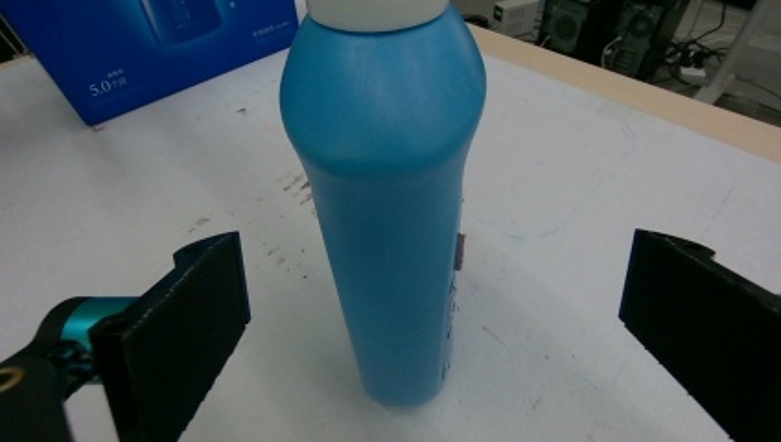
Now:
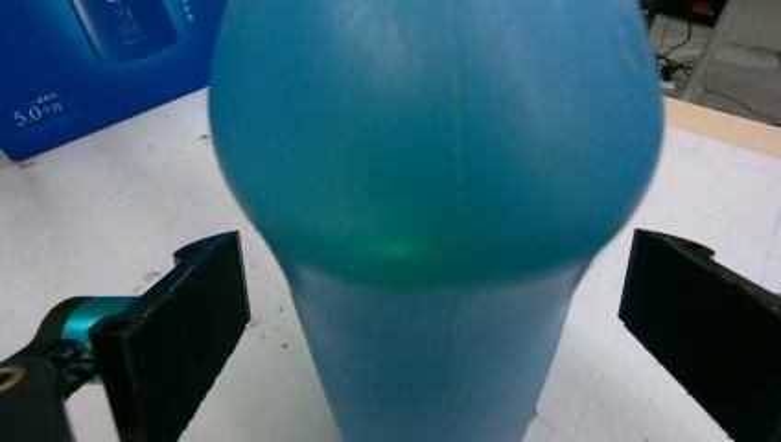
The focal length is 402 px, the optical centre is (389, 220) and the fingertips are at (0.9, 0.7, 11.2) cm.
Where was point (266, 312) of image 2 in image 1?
[291, 252]
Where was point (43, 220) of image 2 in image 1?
[115, 174]
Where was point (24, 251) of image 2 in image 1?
[103, 198]
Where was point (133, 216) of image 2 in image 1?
[186, 174]
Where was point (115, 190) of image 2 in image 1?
[170, 153]
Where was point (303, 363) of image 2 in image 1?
[318, 290]
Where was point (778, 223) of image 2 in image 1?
[723, 203]
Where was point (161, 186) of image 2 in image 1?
[207, 151]
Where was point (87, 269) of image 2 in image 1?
[152, 214]
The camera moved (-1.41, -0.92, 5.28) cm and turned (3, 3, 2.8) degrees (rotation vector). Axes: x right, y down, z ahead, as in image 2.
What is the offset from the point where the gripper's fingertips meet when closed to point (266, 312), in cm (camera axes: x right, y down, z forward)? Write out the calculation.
Match in image 1: (291, 252)
Lens distortion: small
Corrected for the turn = (291, 252) rotated by (-3, -3, -2.8) degrees = (270, 279)
Parallax in y = 279 - 312 = -33 px
Pixels from centre = 279 - 220 = 59 px
Depth = (focal length * move down - pixels from centre * move ahead) / parallax = (402 * (-0.92) - 59 * 5.28) / (-33) = (-369.84 - 311.52) / (-33) = -681.36 / (-33) = 20.6 cm
Right of the camera = (x - centre x) * depth / focal length = (266 - 389) * 20.6 / 402 = -6.3 cm
Down from the camera = (y - centre y) * depth / focal length = (312 - 220) * 20.6 / 402 = 4.7 cm
Offset = (right, down, depth) - fingertips = (-6.3, 4.7, 20.6) - (0.9, 0.7, 11.2) = (-7.2, 4.0, 9.4) cm
Would the fingertips close on that exact spot? no
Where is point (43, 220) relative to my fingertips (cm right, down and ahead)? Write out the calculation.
Match in image 1: (115, 174)
Lens distortion: small
Corrected for the turn = (115, 174) rotated by (-3, -3, -2.8) degrees = (83, 208)
Parallax in x = 83 - 43 = 40 px
Pixels from centre = 83 - 389 = -306 px
Depth = (focal length * move right - pixels from centre * move ahead) / parallax = (402 * (-1.41) - (-306) * 5.28) / 40 = (-566.82 - (-1615.68)) / 40 = 1048.86 / 40 = 26.2 cm
Right of the camera ≈ -22.8 cm
Down from the camera ≈ 0.0 cm
Offset = (right, down, depth) - fingertips = (-22.8, 0.0, 26.2) - (0.9, 0.7, 11.2) = (-23.7, -0.7, 15.0) cm
Would the fingertips close on that exact spot? no
